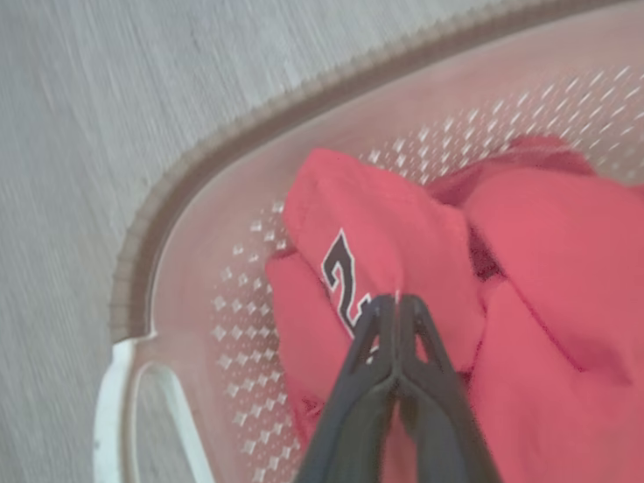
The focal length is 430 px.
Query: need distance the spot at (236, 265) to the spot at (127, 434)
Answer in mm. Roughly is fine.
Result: 79 millimeters
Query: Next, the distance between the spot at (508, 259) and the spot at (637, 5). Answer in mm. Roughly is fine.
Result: 114 millimeters
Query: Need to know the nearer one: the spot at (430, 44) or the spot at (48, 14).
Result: The spot at (430, 44)
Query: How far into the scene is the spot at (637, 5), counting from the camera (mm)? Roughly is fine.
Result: 149 millimeters
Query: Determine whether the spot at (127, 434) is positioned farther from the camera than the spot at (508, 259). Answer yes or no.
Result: No
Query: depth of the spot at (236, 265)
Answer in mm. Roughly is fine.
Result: 202 millimeters
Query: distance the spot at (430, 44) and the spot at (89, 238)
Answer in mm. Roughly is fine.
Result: 298 millimeters
